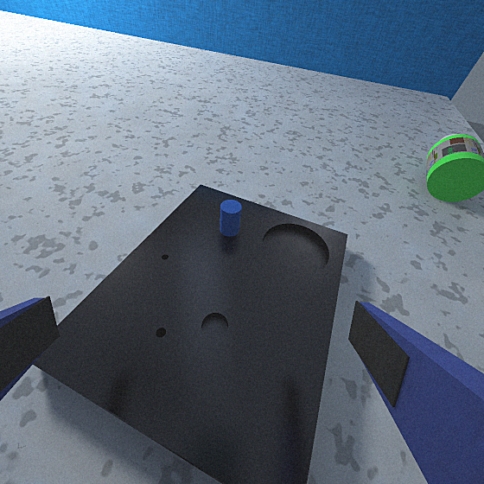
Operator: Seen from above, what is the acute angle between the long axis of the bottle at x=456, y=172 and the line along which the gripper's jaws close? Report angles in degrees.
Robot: roughly 61 degrees
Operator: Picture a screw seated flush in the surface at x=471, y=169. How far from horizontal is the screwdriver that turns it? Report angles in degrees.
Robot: roughly 0 degrees
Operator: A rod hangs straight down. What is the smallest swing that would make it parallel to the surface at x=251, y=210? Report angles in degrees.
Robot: roughly 90 degrees
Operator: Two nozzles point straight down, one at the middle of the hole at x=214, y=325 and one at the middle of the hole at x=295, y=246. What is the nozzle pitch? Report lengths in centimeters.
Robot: roughly 8 cm
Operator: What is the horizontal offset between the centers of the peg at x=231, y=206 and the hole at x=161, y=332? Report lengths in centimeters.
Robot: roughly 8 cm
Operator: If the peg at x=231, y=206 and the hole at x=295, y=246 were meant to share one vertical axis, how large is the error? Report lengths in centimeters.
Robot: roughly 5 cm
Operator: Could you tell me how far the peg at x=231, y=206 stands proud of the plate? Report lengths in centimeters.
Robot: roughly 2 cm
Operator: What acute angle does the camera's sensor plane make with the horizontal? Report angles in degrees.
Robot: roughly 42 degrees
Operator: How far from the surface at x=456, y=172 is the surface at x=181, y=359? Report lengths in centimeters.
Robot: roughly 30 cm
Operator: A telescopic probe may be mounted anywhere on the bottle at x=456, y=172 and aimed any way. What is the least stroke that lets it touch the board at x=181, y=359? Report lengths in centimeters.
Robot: roughly 14 cm
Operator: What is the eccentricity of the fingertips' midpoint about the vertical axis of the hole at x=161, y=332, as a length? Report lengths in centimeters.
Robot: roughly 3 cm
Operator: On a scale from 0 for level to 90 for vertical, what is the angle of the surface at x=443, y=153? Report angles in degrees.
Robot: roughly 57 degrees
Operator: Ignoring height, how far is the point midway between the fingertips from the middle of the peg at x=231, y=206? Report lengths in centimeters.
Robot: roughly 9 cm
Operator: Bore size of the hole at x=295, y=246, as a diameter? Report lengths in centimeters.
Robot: roughly 5 cm
